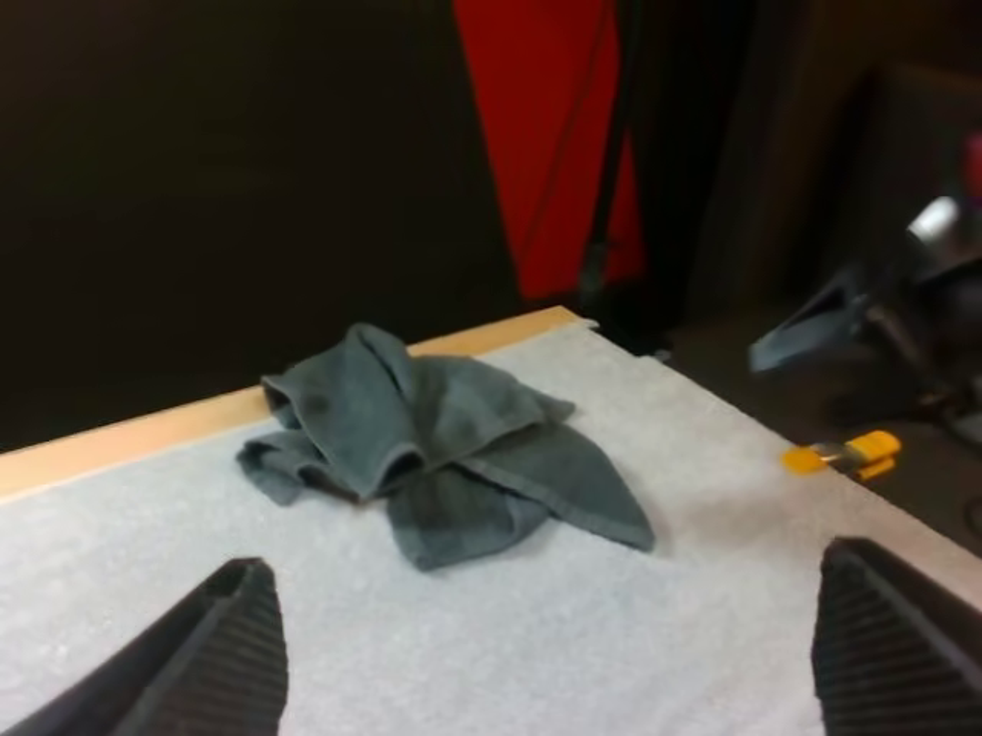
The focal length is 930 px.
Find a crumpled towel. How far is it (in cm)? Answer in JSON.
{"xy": [438, 451], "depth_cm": 69.6}
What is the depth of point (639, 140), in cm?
160.8
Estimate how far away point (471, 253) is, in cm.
159.3
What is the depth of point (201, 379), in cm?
134.3
